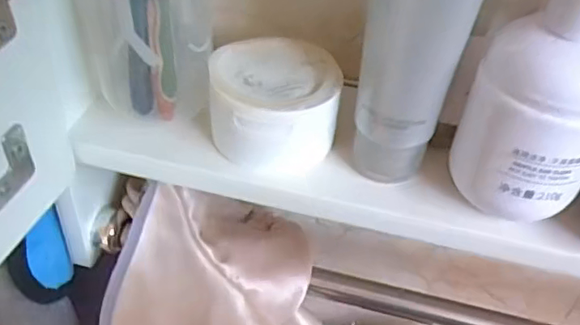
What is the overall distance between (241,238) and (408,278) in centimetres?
18.5

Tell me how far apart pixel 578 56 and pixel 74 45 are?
0.752 ft

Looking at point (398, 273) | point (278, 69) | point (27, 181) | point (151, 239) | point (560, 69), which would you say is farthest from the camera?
point (398, 273)

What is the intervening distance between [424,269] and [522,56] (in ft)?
0.90

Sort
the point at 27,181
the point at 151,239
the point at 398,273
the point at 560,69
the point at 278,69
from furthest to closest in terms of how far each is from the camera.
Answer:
1. the point at 398,273
2. the point at 151,239
3. the point at 278,69
4. the point at 27,181
5. the point at 560,69

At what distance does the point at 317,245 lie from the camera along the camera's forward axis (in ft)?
1.60

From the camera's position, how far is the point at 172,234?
13.13 inches

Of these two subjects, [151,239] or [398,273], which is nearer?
[151,239]

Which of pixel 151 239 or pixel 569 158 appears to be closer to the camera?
pixel 569 158

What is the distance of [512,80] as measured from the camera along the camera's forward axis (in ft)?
0.76

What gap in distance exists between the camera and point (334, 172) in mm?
287

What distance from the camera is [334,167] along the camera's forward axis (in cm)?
28.9

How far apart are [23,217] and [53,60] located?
0.07 m

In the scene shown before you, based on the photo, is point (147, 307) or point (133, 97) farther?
point (147, 307)

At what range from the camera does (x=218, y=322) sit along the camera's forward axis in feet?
1.07

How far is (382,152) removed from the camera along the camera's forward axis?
27.8cm

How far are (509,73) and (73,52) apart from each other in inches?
8.13

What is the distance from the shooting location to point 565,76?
219 mm

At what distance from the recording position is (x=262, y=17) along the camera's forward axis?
356mm

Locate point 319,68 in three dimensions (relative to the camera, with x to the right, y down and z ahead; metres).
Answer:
(0.015, -0.048, 0.291)

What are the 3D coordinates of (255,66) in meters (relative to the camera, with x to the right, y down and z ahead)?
(-0.017, -0.049, 0.288)

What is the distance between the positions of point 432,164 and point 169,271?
162 mm

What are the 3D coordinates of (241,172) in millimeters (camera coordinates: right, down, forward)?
(-25, 5, 290)
